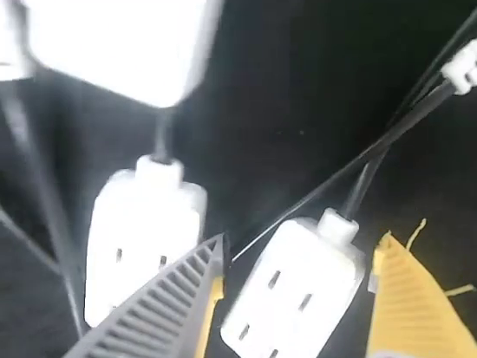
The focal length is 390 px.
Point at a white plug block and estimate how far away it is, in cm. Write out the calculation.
Pixel: (302, 285)
Endpoints: (253, 268), (338, 320)
Size in the image = √((338 - 253)² + (320 - 268)²) = 100 px
Real size ≈ 3.3 cm
Depth = focal length × real size / size in the image = 390 × 3.3 / 100 = 12.9 cm
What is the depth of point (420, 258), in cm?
15.1
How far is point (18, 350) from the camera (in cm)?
16.7
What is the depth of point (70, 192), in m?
0.134
